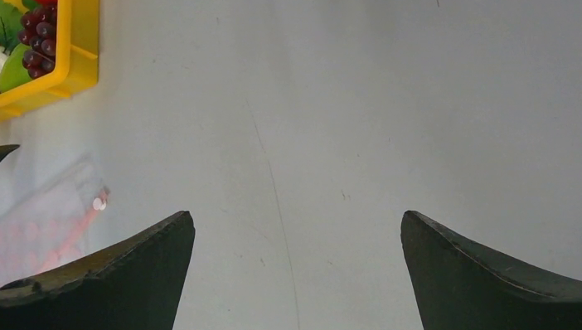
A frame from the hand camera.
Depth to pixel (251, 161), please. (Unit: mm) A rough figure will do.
375
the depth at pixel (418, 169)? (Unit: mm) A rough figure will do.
298
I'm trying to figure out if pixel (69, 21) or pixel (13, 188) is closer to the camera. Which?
pixel (69, 21)
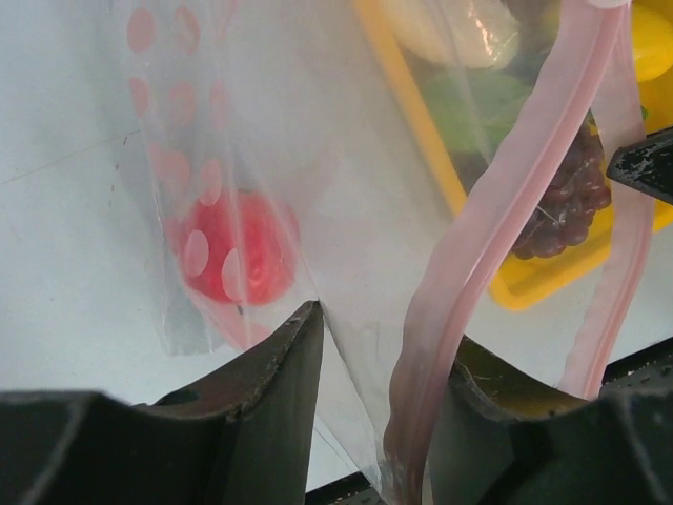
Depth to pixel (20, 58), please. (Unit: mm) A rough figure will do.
320
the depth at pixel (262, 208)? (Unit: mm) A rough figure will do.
342
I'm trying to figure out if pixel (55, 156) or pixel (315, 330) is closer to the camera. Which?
pixel (315, 330)
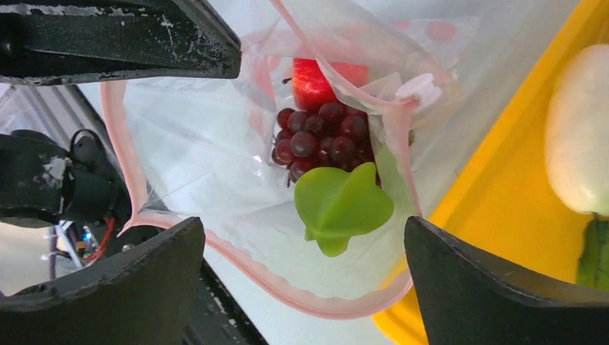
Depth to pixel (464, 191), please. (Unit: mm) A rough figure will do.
258
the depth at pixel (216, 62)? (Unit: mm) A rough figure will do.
136
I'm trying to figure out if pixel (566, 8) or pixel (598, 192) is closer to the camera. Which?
pixel (598, 192)
